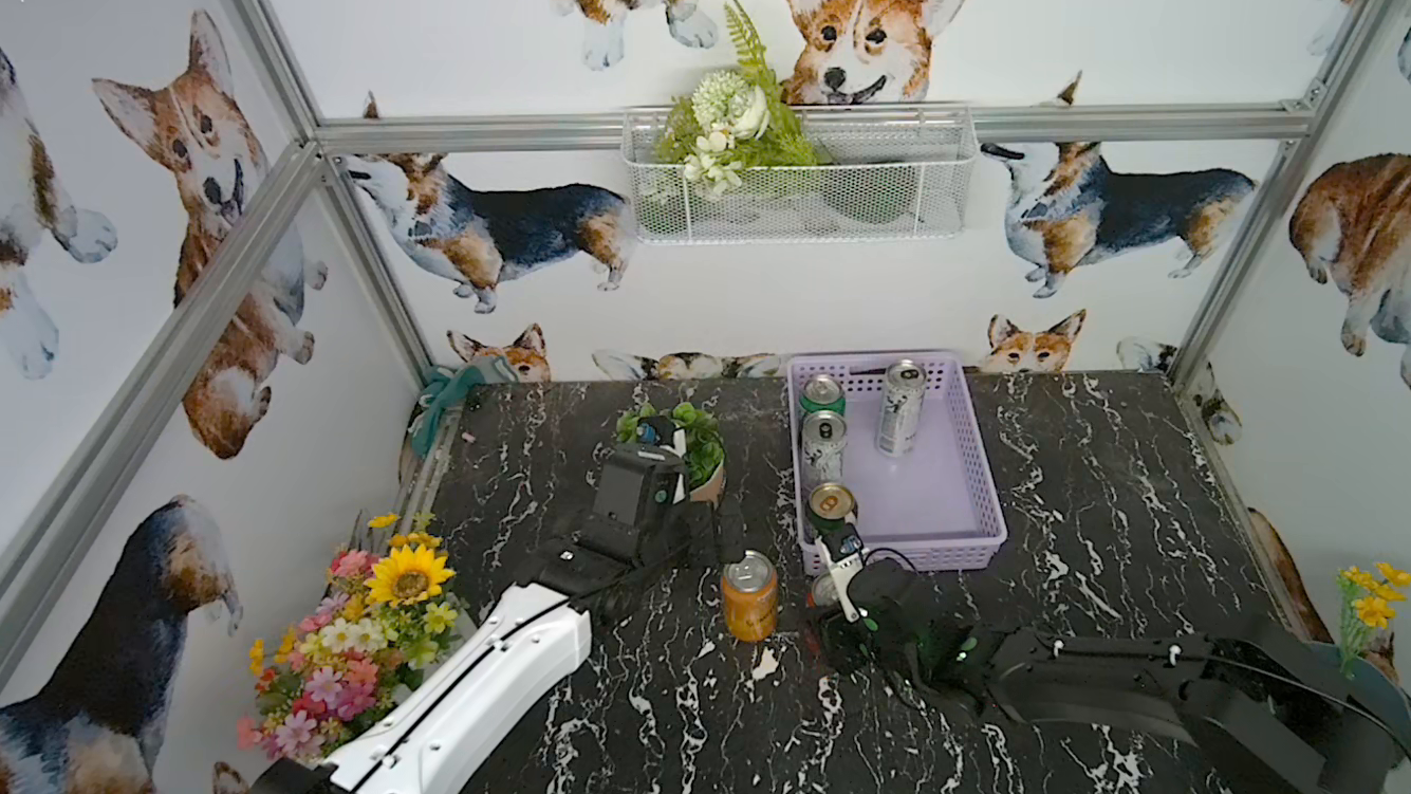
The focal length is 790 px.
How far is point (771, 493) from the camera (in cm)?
110.6
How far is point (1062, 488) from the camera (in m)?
1.110
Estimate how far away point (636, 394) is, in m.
1.230
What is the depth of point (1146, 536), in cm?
105.7
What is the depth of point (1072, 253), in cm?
111.8
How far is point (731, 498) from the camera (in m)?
0.761
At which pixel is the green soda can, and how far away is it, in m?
(821, 391), 1.074 m
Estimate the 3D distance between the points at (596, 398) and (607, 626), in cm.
68.9
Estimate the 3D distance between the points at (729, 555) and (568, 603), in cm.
22.9
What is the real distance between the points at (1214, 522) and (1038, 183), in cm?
51.7
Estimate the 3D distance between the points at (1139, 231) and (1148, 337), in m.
0.206
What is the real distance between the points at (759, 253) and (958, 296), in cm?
30.9
